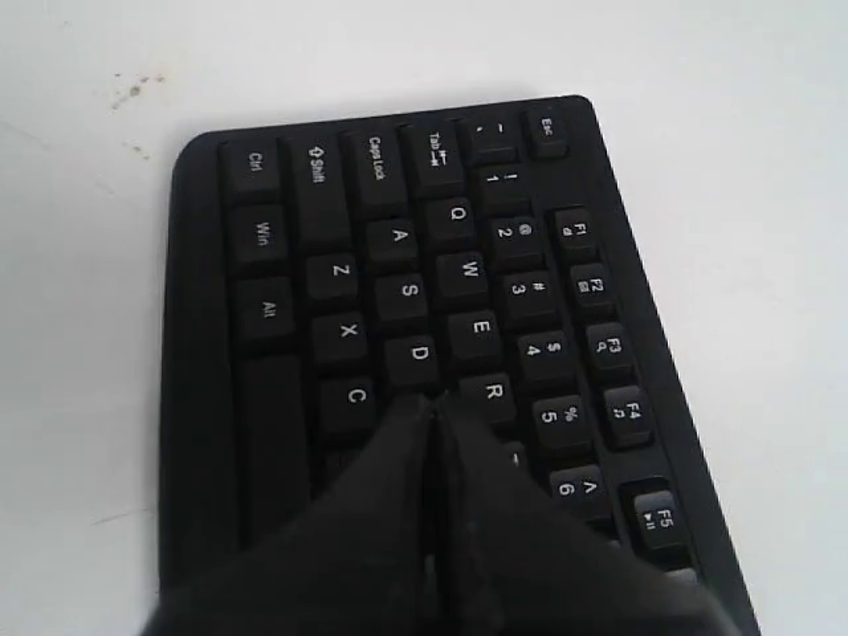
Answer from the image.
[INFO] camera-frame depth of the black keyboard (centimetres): 19.1
